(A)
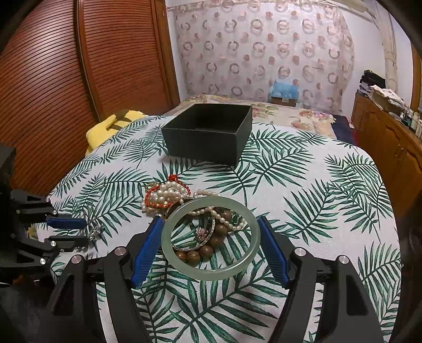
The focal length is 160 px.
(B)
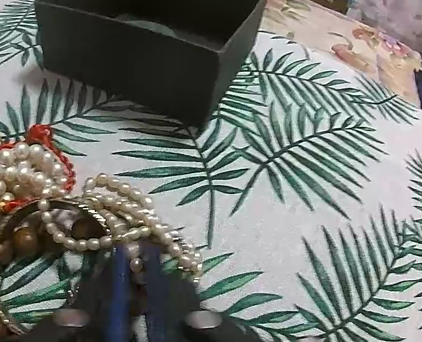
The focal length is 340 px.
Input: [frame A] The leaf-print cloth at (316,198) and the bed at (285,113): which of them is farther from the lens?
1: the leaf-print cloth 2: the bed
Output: 2
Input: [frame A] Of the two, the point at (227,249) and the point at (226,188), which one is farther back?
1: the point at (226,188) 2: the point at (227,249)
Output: 1
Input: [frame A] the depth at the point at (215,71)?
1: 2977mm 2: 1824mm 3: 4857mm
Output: 2
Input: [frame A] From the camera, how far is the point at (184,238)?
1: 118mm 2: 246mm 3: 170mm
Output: 3
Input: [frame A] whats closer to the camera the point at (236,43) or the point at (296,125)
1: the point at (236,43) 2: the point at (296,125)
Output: 2
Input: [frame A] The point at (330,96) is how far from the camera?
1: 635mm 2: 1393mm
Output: 2
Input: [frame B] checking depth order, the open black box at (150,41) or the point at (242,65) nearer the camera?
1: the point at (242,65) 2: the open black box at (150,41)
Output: 2
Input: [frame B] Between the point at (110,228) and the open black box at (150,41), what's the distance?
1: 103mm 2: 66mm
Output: 1
